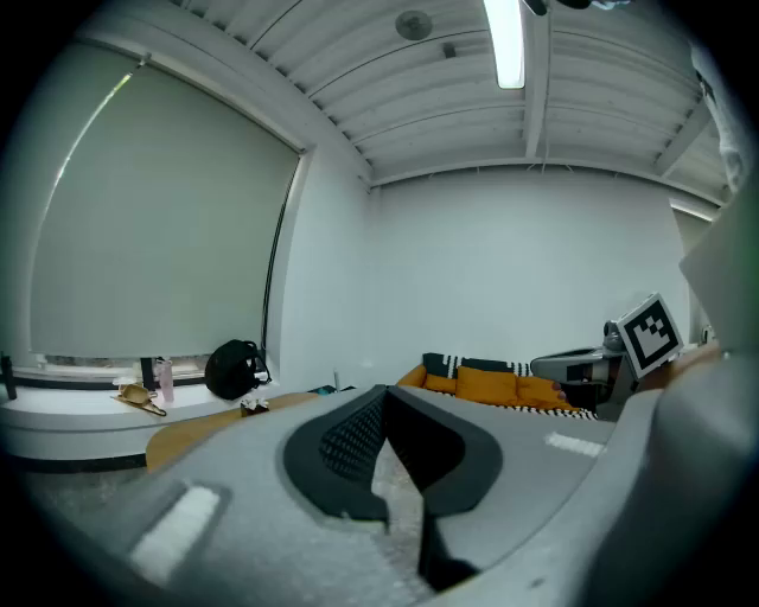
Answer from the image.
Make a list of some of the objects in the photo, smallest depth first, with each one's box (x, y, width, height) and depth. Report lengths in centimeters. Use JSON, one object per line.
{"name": "black backpack", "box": [205, 340, 67, 60], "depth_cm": 86.7}
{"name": "orange cushion", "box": [455, 366, 62, 39], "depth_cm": 126.5}
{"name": "orange cushion", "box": [397, 364, 30, 24], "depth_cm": 142.1}
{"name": "orange cushion", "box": [423, 373, 34, 22], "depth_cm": 147.8}

